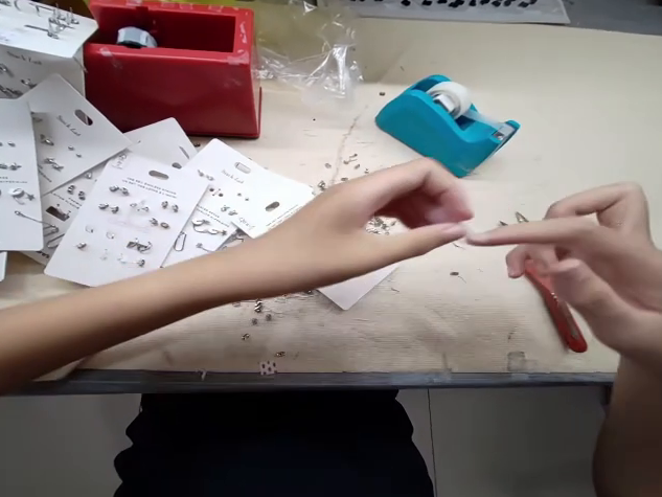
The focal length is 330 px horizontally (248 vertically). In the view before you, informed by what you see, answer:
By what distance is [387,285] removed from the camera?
0.289 metres

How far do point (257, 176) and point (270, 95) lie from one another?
0.432 ft

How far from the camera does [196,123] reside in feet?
0.932

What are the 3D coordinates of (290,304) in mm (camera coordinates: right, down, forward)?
(-34, 61, 271)

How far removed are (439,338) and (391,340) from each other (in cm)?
4.1

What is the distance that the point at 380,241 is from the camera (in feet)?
0.521

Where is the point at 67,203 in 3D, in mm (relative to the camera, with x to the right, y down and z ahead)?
(-195, -44, 225)

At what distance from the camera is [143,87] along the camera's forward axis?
232 mm

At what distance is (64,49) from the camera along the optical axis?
0.529 ft

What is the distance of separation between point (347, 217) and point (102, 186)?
19.1cm

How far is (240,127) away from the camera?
0.943 ft

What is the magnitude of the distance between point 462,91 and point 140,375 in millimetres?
393

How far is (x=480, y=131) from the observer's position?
292 millimetres

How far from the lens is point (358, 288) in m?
0.275

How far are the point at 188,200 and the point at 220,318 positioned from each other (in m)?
0.126

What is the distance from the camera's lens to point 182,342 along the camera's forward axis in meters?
0.246

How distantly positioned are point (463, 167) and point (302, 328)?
0.240 m

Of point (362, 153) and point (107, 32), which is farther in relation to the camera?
point (362, 153)

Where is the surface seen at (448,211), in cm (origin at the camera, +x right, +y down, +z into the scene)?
(5.9, -2.5, 17.3)
